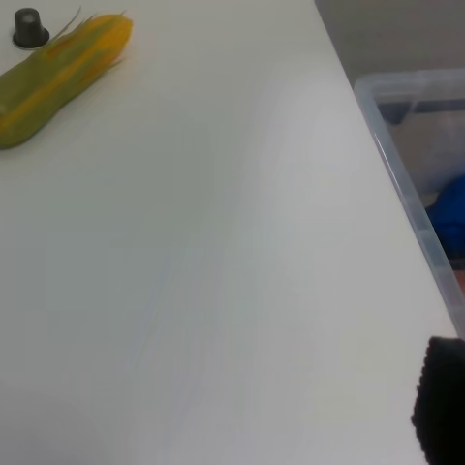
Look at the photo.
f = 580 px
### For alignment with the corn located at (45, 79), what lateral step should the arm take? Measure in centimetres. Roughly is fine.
11 cm to the left

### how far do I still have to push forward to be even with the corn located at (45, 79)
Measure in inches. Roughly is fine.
About 16 in

